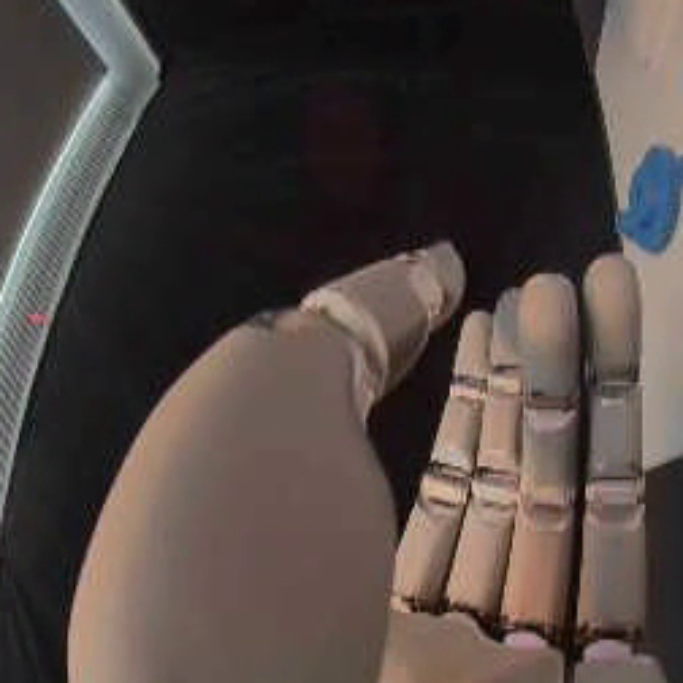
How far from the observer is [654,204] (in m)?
0.180

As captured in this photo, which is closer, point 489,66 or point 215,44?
point 489,66

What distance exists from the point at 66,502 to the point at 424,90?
1.662m

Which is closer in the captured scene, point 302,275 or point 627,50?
point 627,50

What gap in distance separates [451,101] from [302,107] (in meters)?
0.522

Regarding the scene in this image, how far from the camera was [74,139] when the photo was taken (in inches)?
58.73

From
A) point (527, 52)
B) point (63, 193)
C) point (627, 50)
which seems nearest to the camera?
point (627, 50)

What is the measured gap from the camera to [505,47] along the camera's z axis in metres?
1.020

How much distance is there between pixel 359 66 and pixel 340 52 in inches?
5.15

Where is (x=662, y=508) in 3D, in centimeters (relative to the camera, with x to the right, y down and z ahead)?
(20.4, 8.0, 16.5)

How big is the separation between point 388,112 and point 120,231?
1139 millimetres

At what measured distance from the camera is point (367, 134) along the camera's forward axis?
1081 mm

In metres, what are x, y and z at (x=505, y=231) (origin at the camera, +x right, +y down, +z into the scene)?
(0.399, -0.225, 0.837)

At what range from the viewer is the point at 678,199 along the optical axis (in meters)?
0.161

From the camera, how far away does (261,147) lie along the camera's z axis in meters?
1.231

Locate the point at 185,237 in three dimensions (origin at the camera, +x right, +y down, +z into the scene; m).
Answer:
(-0.546, -0.300, 1.215)

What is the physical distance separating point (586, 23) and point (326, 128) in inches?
35.53

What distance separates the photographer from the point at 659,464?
0.578ft

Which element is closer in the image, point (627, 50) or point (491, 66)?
point (627, 50)

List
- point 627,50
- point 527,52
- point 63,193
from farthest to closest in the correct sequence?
point 63,193, point 527,52, point 627,50

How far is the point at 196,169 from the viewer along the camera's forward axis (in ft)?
4.367

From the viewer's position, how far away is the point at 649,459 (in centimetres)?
19.3

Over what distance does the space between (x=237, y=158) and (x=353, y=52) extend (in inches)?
20.99
